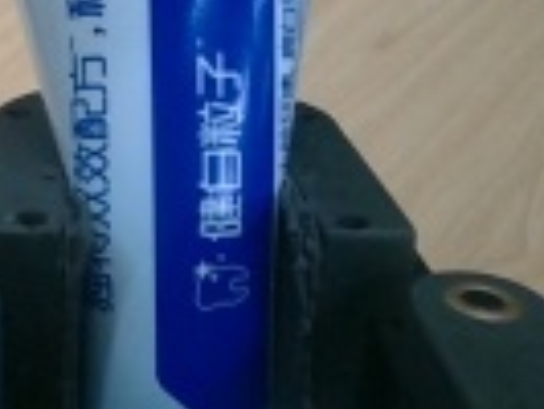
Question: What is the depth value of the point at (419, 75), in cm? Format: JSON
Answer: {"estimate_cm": 44.5}

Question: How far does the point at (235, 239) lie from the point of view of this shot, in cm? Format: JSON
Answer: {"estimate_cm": 8.7}

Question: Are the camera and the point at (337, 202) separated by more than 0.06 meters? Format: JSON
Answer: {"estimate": true}

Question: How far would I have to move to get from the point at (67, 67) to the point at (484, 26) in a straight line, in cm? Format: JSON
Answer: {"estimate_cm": 42.8}

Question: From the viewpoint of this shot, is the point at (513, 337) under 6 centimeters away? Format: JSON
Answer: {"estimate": false}

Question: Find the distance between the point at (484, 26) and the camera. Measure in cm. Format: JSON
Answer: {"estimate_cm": 48.4}

